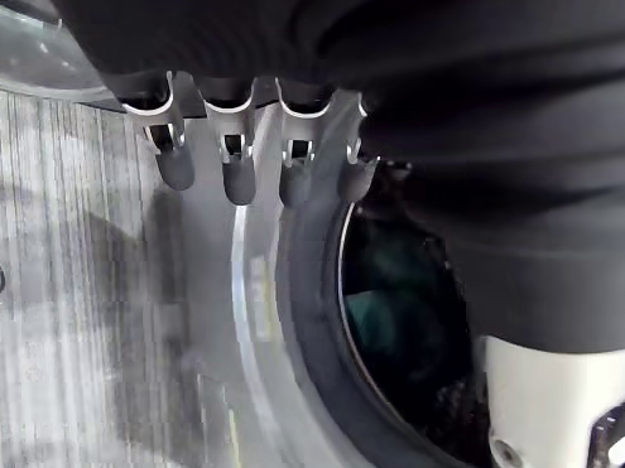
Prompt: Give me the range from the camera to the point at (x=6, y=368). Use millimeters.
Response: Looks like 492 millimeters.

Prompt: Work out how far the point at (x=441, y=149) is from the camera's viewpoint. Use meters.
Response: 0.063 meters from the camera.

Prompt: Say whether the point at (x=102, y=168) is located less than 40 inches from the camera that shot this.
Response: Yes.

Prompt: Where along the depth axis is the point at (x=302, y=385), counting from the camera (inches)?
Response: It's 13.9 inches away.

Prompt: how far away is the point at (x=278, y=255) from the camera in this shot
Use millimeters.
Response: Depth: 349 millimeters.

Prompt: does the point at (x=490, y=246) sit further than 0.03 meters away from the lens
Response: Yes.

